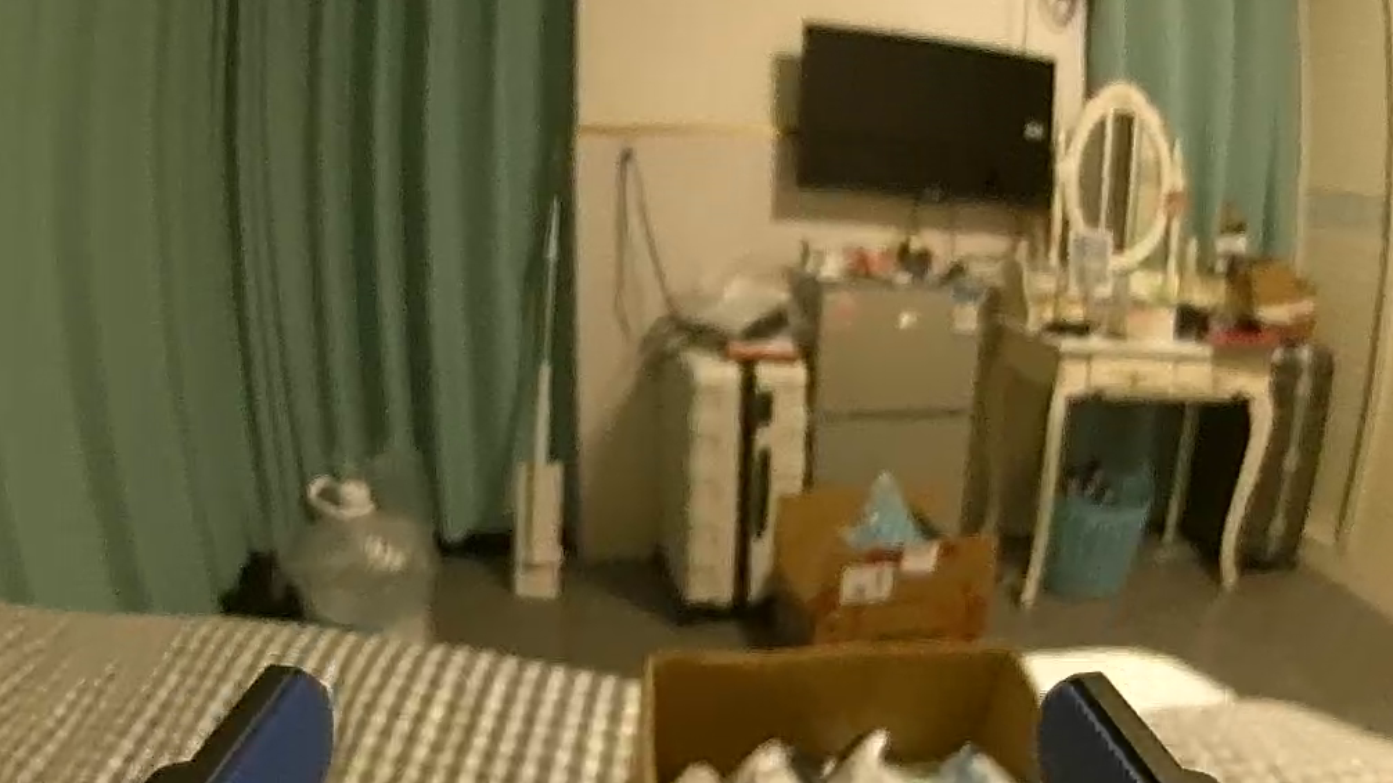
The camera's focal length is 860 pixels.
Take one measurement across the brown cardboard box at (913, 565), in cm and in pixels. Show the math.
Actual size ≈ 47.8 cm
Edge pixels: (774, 565), (996, 565)
Apparent size = 996 - 774 = 222 px
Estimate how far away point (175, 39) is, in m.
1.55
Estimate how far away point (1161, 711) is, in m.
0.54
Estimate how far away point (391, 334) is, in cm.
214.8
